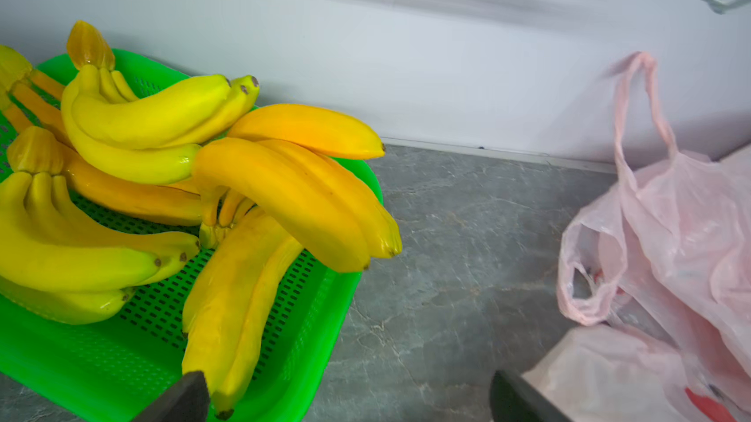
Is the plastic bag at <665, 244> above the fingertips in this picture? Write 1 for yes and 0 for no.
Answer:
1
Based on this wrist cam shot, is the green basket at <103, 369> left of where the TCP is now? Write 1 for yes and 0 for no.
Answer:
1
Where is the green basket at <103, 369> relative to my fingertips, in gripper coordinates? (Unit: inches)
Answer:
left: 6.7 in / down: 3.8 in / forward: 3.3 in
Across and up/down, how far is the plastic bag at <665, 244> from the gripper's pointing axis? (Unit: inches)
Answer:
right: 14.5 in / down: 3.5 in
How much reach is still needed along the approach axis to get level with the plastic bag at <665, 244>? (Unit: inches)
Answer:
~9.0 in
